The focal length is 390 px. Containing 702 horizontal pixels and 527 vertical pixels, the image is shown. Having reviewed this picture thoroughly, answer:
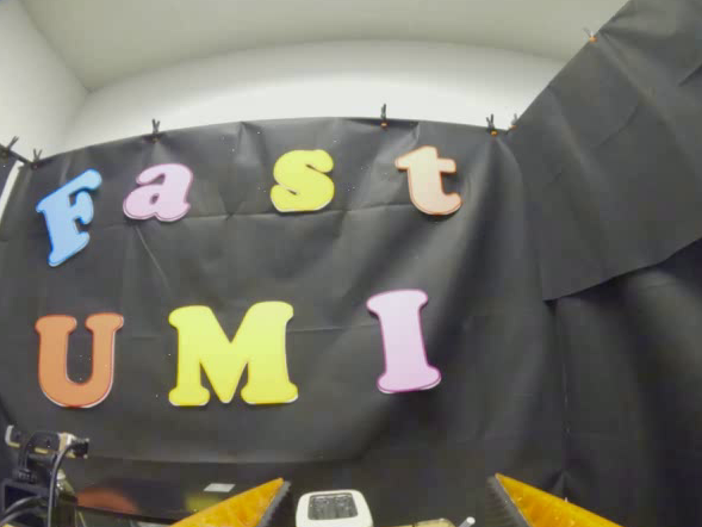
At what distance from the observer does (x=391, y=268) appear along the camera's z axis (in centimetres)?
109.9

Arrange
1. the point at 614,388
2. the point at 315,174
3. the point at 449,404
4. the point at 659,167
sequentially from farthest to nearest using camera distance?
the point at 315,174 → the point at 449,404 → the point at 614,388 → the point at 659,167

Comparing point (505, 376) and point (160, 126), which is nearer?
point (505, 376)

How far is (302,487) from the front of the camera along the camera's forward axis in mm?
826

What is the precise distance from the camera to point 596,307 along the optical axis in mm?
829

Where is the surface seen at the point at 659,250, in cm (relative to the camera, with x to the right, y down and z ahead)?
(62.3, -6.7, 60.0)

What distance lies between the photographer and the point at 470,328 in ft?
3.408

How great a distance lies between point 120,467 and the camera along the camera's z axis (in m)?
0.767

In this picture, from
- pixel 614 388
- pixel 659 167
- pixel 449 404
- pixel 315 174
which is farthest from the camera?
pixel 315 174

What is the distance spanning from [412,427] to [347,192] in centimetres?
81.1

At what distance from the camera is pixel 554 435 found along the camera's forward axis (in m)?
0.898

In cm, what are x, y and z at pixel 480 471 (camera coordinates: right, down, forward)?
(36.0, 63.8, 86.3)

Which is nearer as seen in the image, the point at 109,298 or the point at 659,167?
the point at 659,167

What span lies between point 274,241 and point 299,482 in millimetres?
762

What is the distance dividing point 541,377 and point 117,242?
54.03 inches

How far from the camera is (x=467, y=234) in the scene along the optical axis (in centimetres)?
111.7

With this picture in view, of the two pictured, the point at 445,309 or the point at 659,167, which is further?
the point at 445,309

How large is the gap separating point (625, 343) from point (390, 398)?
2.039ft

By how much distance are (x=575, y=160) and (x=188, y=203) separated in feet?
3.720

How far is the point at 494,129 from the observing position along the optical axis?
132.1 centimetres

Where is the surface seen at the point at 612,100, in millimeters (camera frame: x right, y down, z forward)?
(603, -491, 691)

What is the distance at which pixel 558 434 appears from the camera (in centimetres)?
89.9

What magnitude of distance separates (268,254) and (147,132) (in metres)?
0.797
